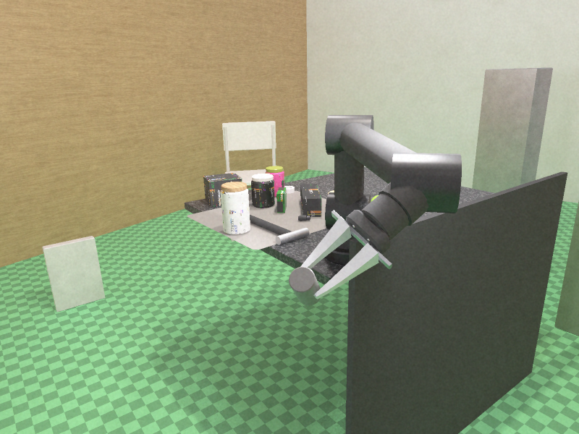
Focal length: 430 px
**Under 0.7 m from the camera, the hammer at 279,231?**
No.

**distance camera the jar at 235,208**
Roughly 1.3 m.

**The cylinder at 304,285 to the box at 310,200, how far?**
Roughly 0.8 m.

